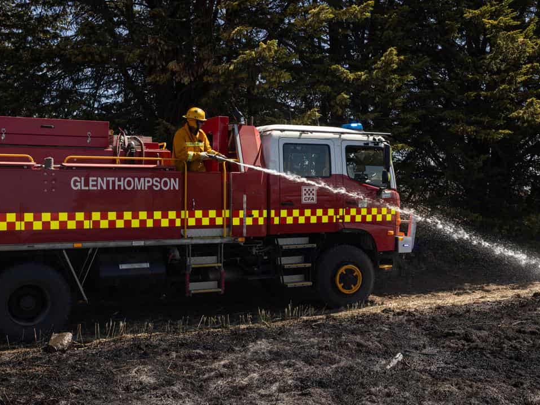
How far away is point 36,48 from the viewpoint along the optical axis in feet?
39.7

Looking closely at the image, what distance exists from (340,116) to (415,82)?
3.17 meters

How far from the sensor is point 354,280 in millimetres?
9047

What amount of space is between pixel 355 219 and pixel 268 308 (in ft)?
6.86

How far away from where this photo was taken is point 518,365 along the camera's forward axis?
5.54 m

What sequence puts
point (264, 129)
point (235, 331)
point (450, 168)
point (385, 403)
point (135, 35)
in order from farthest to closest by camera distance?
1. point (450, 168)
2. point (135, 35)
3. point (264, 129)
4. point (235, 331)
5. point (385, 403)

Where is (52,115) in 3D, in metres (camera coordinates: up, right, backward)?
(1.80, -4.50, -11.99)

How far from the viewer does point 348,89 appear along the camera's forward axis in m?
12.0

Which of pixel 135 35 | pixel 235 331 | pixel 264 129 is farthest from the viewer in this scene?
pixel 135 35

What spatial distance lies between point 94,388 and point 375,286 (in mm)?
7644

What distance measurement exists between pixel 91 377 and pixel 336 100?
789cm

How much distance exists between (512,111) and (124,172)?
9.43m

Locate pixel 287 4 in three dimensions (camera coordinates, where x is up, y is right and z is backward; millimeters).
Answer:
(4281, 387, -12264)

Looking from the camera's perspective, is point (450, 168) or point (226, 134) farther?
point (450, 168)

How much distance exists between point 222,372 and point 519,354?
10.2 ft

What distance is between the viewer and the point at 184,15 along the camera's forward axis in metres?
11.8

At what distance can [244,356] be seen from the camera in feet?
19.4

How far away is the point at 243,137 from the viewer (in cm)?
857

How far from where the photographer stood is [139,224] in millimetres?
7681

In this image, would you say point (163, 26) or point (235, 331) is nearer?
point (235, 331)

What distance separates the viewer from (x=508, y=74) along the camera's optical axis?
12.8 m

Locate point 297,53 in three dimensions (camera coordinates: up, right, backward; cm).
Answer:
(321, 60, -1217)

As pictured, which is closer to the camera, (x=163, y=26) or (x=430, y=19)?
(x=163, y=26)
